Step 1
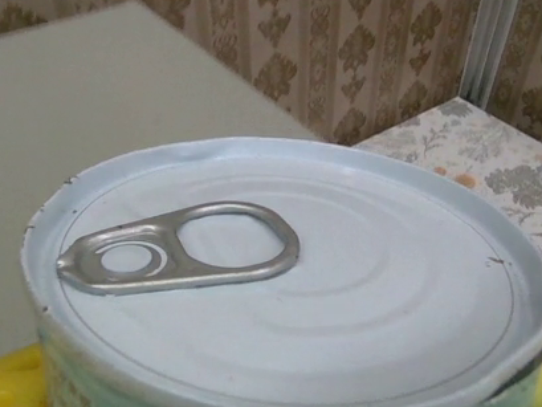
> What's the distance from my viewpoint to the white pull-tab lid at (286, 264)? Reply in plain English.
The white pull-tab lid at (286, 264) sits about 72 millimetres away.
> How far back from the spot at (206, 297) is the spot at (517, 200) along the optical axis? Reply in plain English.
Estimated 660 millimetres.
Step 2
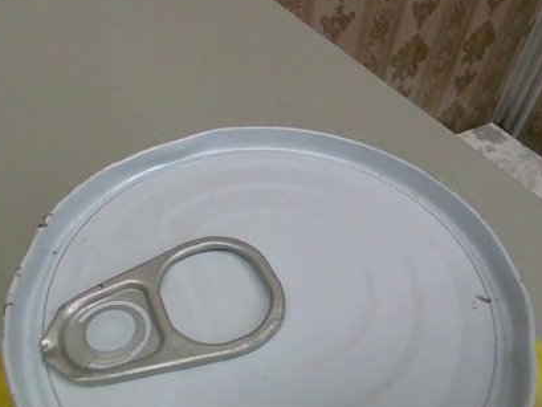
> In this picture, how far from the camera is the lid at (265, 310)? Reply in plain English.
The camera is 77 millimetres from the lid at (265, 310).
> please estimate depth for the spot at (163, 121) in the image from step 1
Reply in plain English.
Approximately 269 millimetres.
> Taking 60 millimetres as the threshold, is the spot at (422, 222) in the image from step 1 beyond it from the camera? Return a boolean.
True
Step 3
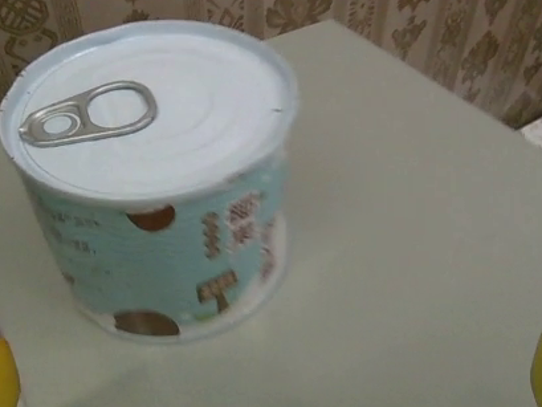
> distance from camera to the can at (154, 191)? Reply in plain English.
Maybe 111 millimetres.
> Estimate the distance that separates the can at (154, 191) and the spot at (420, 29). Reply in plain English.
490 millimetres or so.
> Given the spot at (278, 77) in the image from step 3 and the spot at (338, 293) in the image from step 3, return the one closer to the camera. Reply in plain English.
The spot at (278, 77) in the image from step 3 is nearer the lens.
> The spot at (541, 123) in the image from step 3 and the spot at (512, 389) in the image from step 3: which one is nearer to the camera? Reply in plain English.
The spot at (512, 389) in the image from step 3.
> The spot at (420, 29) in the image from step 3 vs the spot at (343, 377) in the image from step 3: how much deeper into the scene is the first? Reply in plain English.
382 millimetres more distance.
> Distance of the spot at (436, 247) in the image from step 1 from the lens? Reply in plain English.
Approximately 79 millimetres.
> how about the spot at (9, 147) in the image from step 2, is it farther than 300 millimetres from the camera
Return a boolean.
False
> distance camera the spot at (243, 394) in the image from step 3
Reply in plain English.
That's 143 millimetres.
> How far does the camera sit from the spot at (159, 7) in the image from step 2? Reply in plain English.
It's roughly 285 millimetres from the lens.
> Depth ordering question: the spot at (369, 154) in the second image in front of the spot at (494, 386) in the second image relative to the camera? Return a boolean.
False
